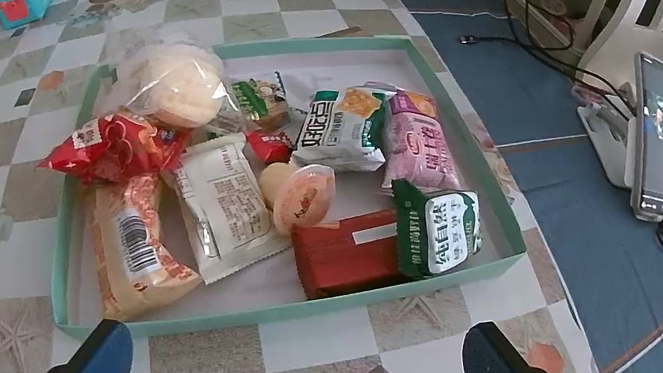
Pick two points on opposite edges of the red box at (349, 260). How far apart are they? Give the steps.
Physical size ~ 4.3 cm
Edge pixels: (341, 220), (356, 291)
Size in pixels = sqrt((356 - 341)**2 + (291 - 220)**2) = 73 px
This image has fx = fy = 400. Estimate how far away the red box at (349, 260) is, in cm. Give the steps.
Distance from the camera = focal length * physical size / size in pixels = 400 * 4.3 / 73 = 23.6 cm
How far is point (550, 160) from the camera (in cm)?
31.2
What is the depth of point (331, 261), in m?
0.22
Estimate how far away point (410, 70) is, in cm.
34.9
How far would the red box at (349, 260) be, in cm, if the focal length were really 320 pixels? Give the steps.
Distance from the camera = focal length * physical size / size in pixels = 320 * 4.3 / 73 = 18.8 cm
